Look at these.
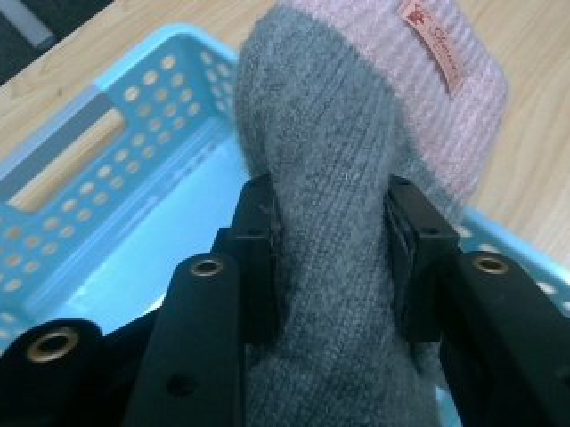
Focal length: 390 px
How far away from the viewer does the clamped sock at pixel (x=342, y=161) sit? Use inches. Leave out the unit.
3.7
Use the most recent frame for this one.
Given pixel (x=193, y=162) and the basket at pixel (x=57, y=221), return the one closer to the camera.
basket at pixel (x=57, y=221)
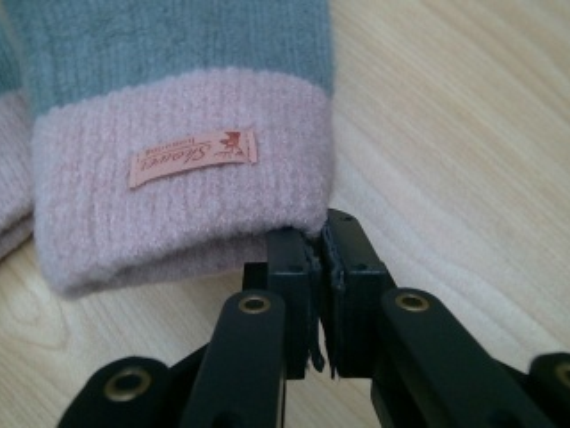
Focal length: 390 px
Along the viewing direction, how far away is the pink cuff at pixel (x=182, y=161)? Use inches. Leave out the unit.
3.2
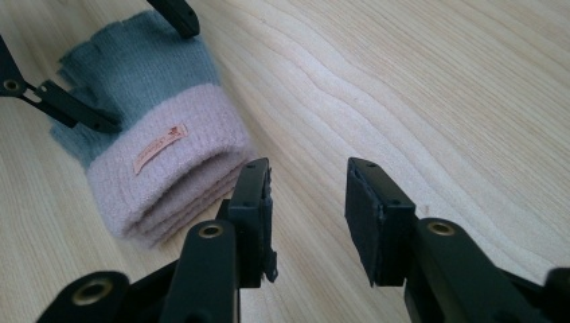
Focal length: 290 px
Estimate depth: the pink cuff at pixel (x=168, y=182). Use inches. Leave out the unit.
5.4
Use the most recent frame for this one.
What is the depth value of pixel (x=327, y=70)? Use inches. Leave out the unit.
7.5
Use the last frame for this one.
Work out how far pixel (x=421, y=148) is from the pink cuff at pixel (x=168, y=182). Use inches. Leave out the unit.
5.4
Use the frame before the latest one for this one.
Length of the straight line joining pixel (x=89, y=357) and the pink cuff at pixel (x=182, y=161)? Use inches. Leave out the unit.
3.7
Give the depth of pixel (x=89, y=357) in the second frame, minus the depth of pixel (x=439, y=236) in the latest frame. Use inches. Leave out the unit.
2.7
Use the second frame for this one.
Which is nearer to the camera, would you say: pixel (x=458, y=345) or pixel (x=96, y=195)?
pixel (x=458, y=345)
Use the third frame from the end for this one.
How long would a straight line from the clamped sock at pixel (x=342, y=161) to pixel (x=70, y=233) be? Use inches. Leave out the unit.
9.2
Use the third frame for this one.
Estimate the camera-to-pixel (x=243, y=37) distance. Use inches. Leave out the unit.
8.2
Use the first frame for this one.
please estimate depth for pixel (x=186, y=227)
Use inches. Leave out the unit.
11.0
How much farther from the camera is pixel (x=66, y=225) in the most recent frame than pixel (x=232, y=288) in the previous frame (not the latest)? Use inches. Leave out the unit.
1.1
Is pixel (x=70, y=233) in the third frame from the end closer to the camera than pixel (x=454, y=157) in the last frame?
no
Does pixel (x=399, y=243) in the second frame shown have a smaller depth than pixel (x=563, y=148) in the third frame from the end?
yes
